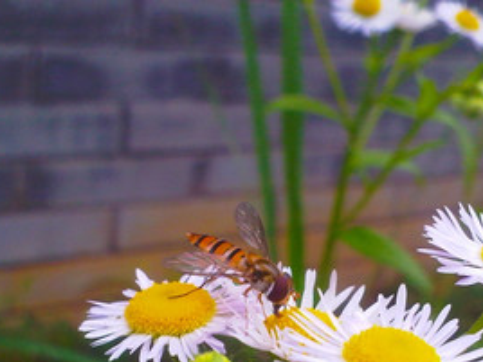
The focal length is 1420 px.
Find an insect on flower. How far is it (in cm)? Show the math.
Pixel: (238, 260)
Edges: (186, 235), (292, 283)
Span in pixels = sqrt((292 - 186)**2 + (283 - 235)**2) = 116 px
Actual span ~ 1.1 cm
Depth = focal length * actual span / span in pixels = 1420 * 1.1 / 116 = 13.5 cm
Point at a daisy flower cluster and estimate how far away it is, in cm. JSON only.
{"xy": [373, 335], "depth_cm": 11.9}
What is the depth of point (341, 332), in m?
0.121
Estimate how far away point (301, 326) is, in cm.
12.0
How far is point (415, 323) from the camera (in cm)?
12.5
